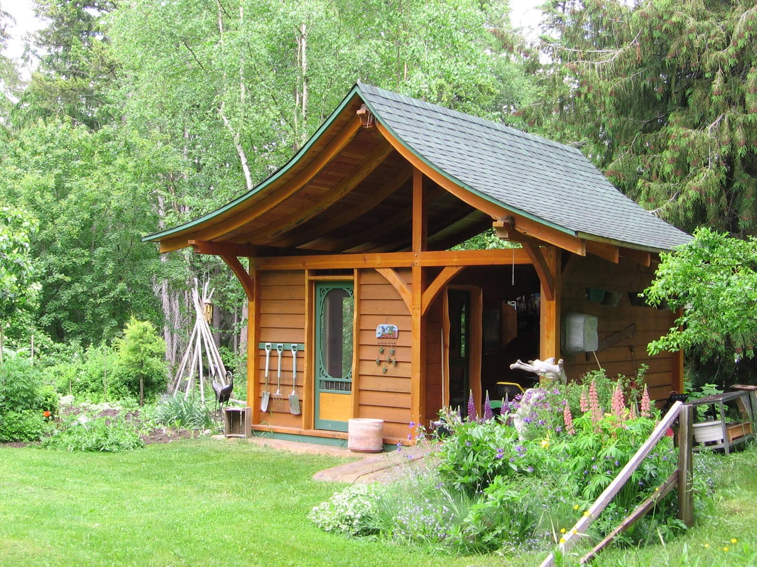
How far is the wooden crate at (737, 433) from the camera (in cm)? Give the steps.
Edge pixels: (726, 433), (751, 430)
True span ≈ 28.5 cm
Span in pixels = √((751 − 726)² + (433 − 430)²) = 25 px
Focal length ≈ 800 px
Distance from the camera = focal length × true span / span in pixels = 800 × 28.5 / 25 = 912.0 cm
